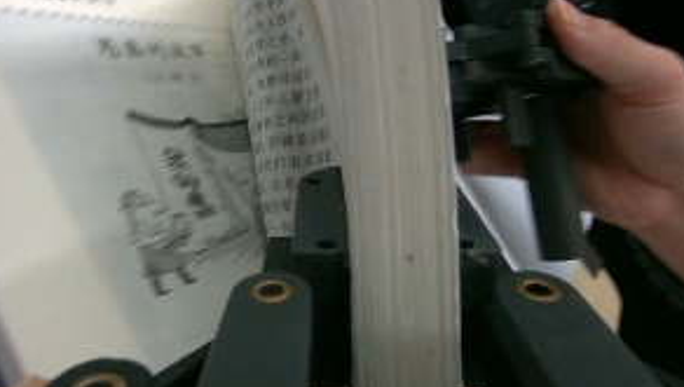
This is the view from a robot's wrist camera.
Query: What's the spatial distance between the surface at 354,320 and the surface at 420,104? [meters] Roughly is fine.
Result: 0.03 metres
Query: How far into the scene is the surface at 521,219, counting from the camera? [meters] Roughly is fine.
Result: 0.34 metres
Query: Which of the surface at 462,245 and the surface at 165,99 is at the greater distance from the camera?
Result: the surface at 165,99
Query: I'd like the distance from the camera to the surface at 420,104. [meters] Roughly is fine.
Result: 0.07 metres
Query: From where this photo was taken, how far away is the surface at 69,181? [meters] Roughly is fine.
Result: 0.12 metres
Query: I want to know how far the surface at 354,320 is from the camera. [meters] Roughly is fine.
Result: 0.08 metres
